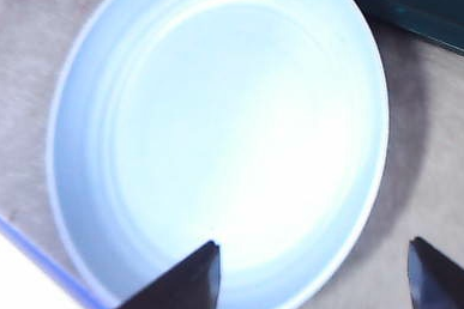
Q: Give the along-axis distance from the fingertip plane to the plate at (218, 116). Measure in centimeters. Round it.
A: About 18 centimeters along the axis.
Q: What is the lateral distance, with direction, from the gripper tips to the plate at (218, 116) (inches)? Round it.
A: 2 inches left.
